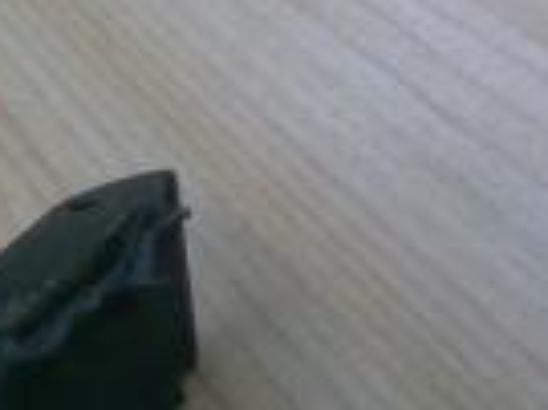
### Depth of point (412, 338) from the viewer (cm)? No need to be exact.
The camera is 10 centimetres from point (412, 338).

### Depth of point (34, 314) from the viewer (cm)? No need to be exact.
The camera is 7 centimetres from point (34, 314).

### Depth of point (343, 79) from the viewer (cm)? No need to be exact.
The camera is 12 centimetres from point (343, 79).

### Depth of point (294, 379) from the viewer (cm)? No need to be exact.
The camera is 10 centimetres from point (294, 379).

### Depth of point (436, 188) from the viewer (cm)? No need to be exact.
The camera is 11 centimetres from point (436, 188).

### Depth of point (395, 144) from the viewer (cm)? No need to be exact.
The camera is 11 centimetres from point (395, 144).

